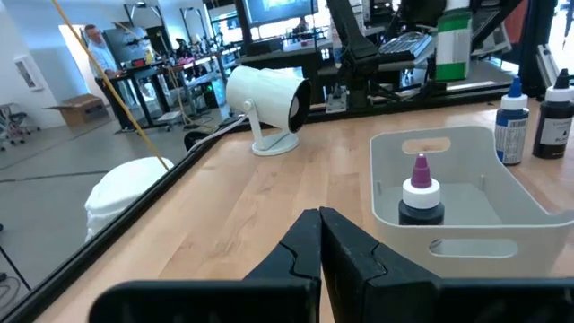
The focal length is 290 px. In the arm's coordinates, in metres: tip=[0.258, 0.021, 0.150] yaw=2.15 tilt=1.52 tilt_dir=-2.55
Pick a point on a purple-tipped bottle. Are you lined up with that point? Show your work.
Purple-tipped bottle: pixel (421, 194)
Going straight down, the gripper lands: below the image
Gap right in the image ≈ 0.084 m
Gap up in the image ≈ 0.110 m
Image right, in the arm's axes = (cos(yaw), sin(yaw)) = (cos(2.15), sin(2.15)) = (-0.547, 0.837)
Image up, in the arm's axes = (-sin(yaw), cos(yaw)) = (-0.837, -0.547)
Move = gap right × image right + gap up × image up = 0.084 × (-0.547, 0.837) + 0.110 × (-0.837, -0.547) = (-0.138, 0.010) m
Goal = tip + move = (0.258, 0.021) + (-0.138, 0.010) = (0.120, 0.031) m
Length of the move = √((-0.138)² + 0.010²) = 0.138 m
Lined up (within 0.02 m)? 0.138 ≥ 0.02, so no
